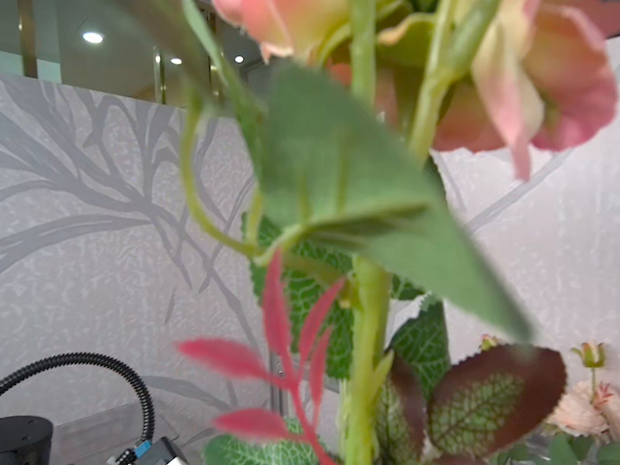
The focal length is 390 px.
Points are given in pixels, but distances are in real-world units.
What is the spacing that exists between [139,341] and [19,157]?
353 mm

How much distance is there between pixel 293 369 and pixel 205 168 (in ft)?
2.689

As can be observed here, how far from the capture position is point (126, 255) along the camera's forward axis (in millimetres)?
763

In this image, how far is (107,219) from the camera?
2.430 feet

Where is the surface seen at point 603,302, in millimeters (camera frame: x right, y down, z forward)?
(410, 91, 495)

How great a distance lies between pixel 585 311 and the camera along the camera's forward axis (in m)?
0.512

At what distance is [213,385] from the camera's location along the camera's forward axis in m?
0.895

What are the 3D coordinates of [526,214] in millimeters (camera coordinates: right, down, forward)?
(334, -25, 563)

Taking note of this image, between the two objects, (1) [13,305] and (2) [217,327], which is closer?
(1) [13,305]

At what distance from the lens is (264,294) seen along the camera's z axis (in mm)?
88

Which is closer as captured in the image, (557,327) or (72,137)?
(557,327)

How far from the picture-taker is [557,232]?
0.533 meters

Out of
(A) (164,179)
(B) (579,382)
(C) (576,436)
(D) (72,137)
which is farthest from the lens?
(A) (164,179)

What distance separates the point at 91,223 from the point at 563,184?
2.528 ft

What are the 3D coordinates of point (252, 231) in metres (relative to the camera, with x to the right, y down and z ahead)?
(-0.013, 0.000, 0.090)

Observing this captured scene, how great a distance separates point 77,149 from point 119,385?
0.406 meters

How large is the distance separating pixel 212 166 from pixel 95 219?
24.9 cm

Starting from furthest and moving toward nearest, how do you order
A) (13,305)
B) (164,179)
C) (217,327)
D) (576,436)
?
(217,327) → (164,179) → (13,305) → (576,436)

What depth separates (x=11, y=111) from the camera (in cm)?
64.5

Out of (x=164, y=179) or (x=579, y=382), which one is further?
(x=164, y=179)

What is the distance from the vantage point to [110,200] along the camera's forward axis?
742 millimetres

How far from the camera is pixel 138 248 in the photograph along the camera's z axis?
777mm

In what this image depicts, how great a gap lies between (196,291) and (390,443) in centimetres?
82.0
